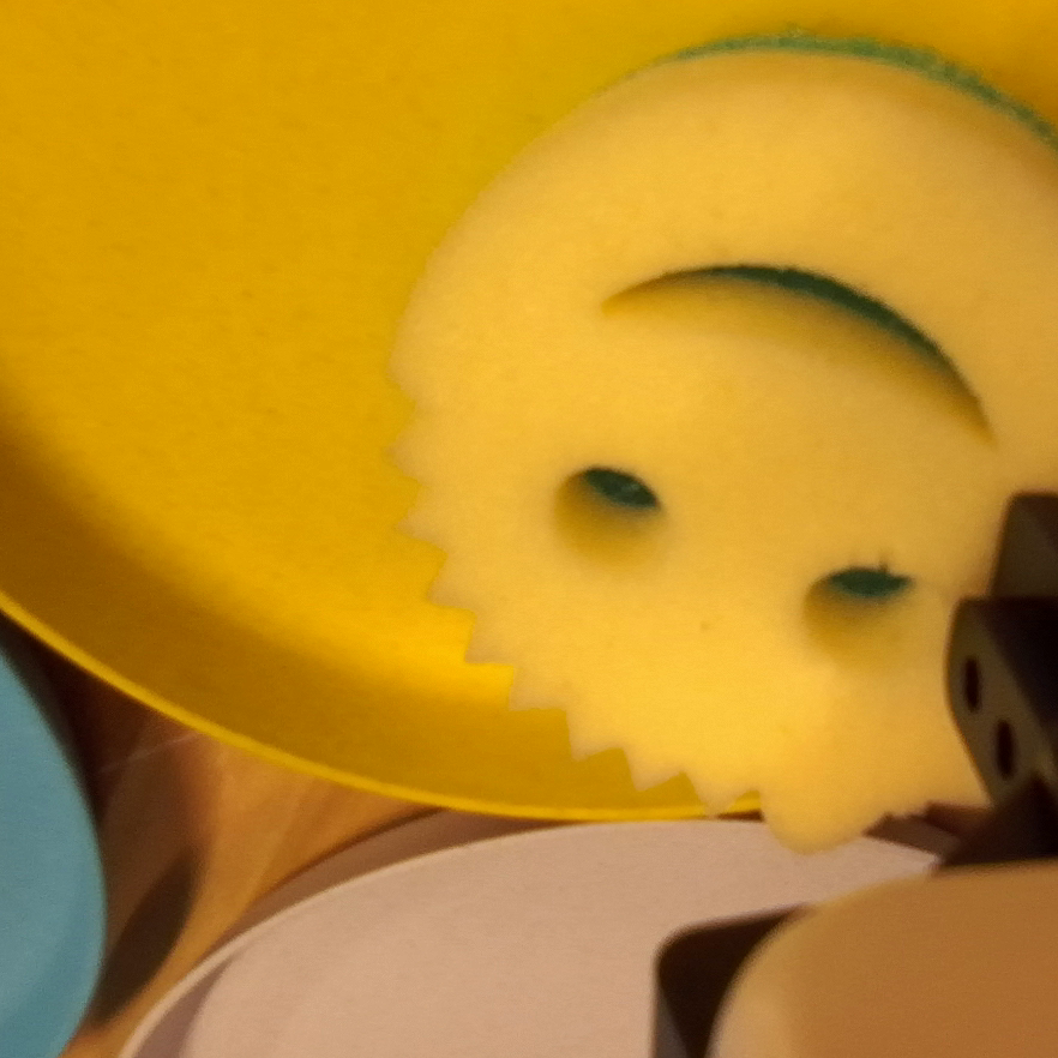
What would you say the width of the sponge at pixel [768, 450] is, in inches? 3.0 inches
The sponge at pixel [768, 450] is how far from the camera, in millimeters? 157 millimeters
